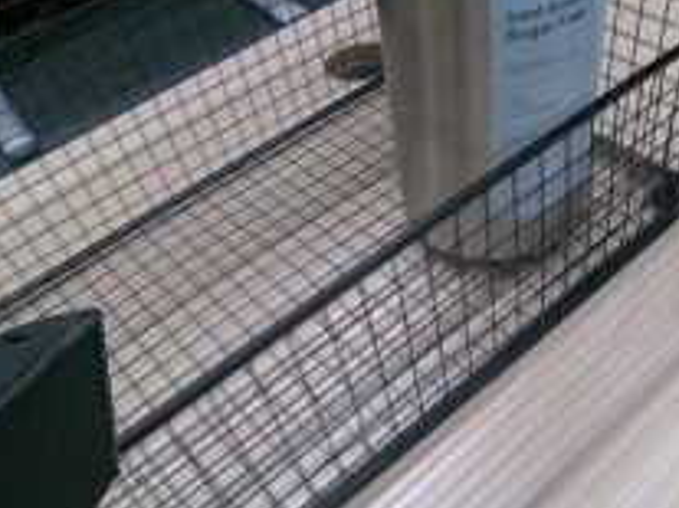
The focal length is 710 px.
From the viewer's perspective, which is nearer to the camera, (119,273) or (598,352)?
(598,352)

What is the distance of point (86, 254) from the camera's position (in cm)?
38.7

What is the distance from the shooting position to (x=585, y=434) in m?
0.261

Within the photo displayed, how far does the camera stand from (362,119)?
436 mm

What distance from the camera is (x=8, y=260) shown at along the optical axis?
40.0 cm

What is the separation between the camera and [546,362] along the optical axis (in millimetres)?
288

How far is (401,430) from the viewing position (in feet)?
0.893

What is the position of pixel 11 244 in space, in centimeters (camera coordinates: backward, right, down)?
(-41.5, -18.3, -0.5)

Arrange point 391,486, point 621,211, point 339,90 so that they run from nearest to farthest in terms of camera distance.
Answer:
1. point 391,486
2. point 621,211
3. point 339,90

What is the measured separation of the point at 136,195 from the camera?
42.5 cm

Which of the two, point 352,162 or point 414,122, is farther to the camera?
point 352,162

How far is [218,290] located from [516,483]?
0.568 feet

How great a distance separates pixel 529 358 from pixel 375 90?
0.743 feet

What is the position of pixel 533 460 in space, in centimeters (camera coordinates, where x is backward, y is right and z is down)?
(-25.8, 7.3, 7.7)

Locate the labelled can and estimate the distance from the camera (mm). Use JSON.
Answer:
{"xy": [503, 67], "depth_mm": 250}

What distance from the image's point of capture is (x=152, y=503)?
27.4cm

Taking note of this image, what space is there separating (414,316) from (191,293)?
113mm

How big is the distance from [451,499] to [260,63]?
0.354 meters
